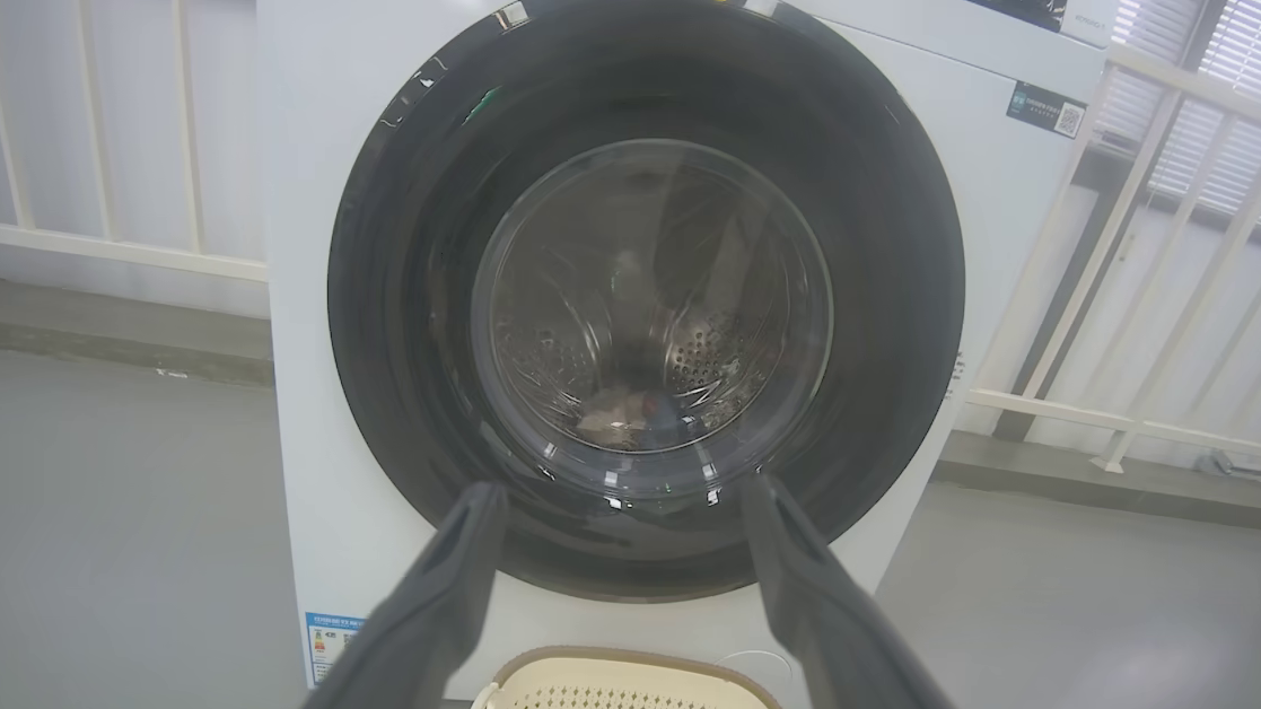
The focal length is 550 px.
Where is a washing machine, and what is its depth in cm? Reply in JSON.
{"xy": [653, 215], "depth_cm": 42.5}
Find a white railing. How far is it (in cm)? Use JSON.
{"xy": [1133, 420], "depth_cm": 168.0}
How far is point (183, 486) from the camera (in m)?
0.888
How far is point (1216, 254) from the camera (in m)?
1.480
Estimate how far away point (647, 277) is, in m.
0.449
